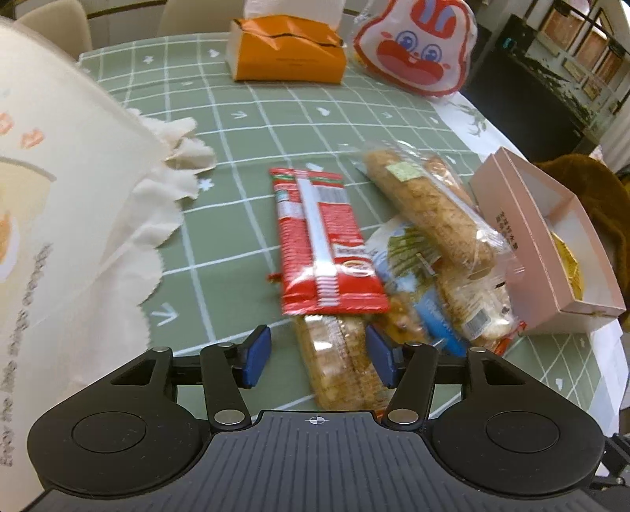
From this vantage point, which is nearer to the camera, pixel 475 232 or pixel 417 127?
pixel 475 232

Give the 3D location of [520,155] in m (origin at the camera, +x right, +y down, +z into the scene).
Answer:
(0.393, -0.202, 0.437)

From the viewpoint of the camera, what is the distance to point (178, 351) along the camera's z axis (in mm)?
153

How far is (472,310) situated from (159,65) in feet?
1.561

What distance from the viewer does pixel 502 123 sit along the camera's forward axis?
5.512 ft

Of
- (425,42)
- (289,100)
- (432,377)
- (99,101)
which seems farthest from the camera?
(425,42)

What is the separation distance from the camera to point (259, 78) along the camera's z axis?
324mm

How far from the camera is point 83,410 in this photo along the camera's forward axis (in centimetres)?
5.0

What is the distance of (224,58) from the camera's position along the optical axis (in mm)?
351

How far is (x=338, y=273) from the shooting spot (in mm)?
177

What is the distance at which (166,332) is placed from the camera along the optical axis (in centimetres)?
15.6

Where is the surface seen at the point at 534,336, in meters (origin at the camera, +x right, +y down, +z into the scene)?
(0.220, 0.076, 0.229)

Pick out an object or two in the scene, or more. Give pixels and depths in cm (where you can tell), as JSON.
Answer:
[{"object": "rabbit bag", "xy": [413, 47], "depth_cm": 36.8}, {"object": "orange tissue box", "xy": [287, 51], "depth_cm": 30.0}, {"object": "cream bag", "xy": [59, 197]}, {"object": "clear-wrapped grain bar", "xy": [338, 378]}, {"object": "red wafer packet", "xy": [323, 244], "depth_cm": 19.0}]

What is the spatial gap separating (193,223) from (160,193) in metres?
0.035

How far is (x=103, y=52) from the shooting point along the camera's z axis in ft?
0.853

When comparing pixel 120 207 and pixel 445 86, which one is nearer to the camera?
pixel 120 207

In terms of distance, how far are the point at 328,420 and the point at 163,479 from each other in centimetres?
3.8

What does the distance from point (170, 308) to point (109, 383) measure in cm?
10.5
